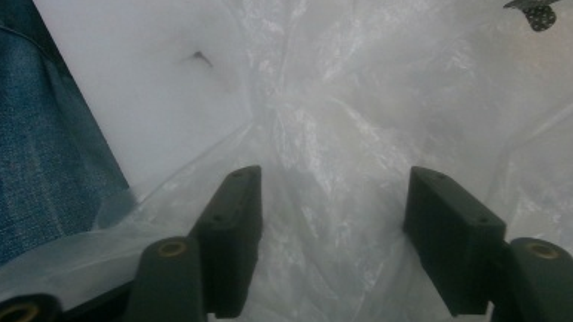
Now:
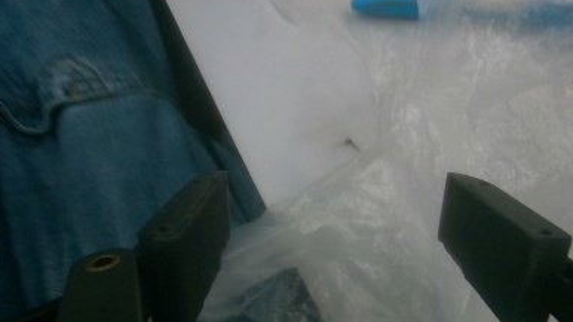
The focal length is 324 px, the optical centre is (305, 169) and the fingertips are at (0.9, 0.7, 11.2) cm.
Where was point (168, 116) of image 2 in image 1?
[22, 55]
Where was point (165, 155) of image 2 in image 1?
[11, 97]
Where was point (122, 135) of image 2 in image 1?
out of view
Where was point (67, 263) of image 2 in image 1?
out of view
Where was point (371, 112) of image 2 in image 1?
[225, 20]
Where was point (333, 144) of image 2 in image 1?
[180, 58]
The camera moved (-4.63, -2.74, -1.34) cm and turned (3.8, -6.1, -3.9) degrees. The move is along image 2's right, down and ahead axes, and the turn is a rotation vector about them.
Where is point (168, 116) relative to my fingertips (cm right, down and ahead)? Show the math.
In image 1: (22, 55)
Lens distortion: small
With the camera's turn undone = (22, 55) rotated by (-3.8, 6.1, 3.9) degrees = (89, 71)
Parallax in x = 89 - 168 = -79 px
Pixels from centre = 89 - 305 = -216 px
Depth = (focal length × move right - pixels from centre × move ahead) / parallax = (324 × (-4.63) - (-216) × (-1.34)) / (-79) = (-1500.12 - 289.44) / (-79) = -1789.56 / (-79) = 22.7 cm
Right of the camera = (x - centre x) × depth / focal length = (168 - 305) × 22.7 / 324 = -9.6 cm
Down from the camera = (y - centre y) × depth / focal length = (116 - 169) × 22.7 / 324 = -3.7 cm
Offset = (right, down, depth) - fingertips = (-9.6, -3.7, 22.7) - (0.9, 0.7, 11.2) = (-10.5, -4.4, 11.5) cm
Would the fingertips close on that exact spot? no
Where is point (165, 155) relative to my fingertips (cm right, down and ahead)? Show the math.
In image 1: (11, 97)
Lens distortion: small
With the camera's turn undone = (11, 97) rotated by (-3.8, 6.1, 3.9) degrees = (76, 107)
Parallax in x = 76 - 165 = -89 px
Pixels from centre = 76 - 305 = -229 px
Depth = (focal length × move right - pixels from centre × move ahead) / parallax = (324 × (-4.63) - (-229) × (-1.34)) / (-89) = (-1500.12 - 306.86) / (-89) = -1806.98 / (-89) = 20.3 cm
Right of the camera = (x - centre x) × depth / focal length = (165 - 305) × 20.3 / 324 = -8.8 cm
Down from the camera = (y - centre y) × depth / focal length = (155 - 169) × 20.3 / 324 = -0.9 cm
Offset = (right, down, depth) - fingertips = (-8.8, -0.9, 20.3) - (0.9, 0.7, 11.2) = (-9.7, -1.6, 9.1) cm
Would the fingertips close on that exact spot? no
